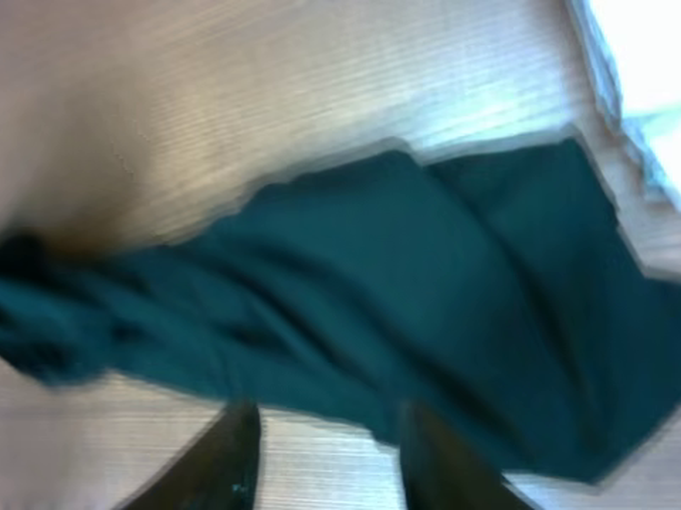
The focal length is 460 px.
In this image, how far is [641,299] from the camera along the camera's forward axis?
0.257 m

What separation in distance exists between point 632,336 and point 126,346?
1.135 feet

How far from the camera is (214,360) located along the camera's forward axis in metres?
0.335

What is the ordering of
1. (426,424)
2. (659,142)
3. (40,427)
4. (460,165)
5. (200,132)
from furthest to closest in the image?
(40,427) → (200,132) → (460,165) → (659,142) → (426,424)

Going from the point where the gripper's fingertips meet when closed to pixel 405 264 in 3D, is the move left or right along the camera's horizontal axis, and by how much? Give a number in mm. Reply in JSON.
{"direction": "right", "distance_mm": 43}

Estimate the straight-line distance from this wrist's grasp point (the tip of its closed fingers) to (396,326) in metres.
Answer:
0.200

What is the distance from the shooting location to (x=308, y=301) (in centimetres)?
30.3

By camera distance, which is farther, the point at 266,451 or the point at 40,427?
the point at 40,427

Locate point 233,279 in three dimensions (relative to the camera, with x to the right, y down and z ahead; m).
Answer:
(-0.075, 0.017, 0.320)

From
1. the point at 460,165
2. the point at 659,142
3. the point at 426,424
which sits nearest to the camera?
the point at 426,424

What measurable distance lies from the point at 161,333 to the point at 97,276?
6.9 cm

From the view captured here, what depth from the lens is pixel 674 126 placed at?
0.710ft

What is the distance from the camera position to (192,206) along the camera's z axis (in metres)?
0.367

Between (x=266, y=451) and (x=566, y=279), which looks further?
(x=266, y=451)

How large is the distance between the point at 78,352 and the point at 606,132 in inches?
16.27

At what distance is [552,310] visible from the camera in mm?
266

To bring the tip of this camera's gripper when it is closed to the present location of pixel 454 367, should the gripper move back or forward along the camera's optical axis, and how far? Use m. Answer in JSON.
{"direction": "forward", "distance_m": 0.187}

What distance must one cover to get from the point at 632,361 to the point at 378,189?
17.4cm

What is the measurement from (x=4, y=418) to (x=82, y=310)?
21.3 cm

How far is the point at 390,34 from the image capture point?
0.314 metres

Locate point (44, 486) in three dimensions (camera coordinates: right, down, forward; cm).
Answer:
(-28.2, 22.2, 42.8)

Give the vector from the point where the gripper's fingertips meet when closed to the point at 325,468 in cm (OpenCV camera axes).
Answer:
(-0.8, 12.2, 24.1)

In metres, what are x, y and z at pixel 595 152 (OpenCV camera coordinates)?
(0.152, -0.061, 0.277)

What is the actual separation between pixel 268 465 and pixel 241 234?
179 mm

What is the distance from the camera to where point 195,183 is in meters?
0.366

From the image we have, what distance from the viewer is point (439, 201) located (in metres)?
0.279

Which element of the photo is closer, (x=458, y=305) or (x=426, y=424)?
(x=426, y=424)
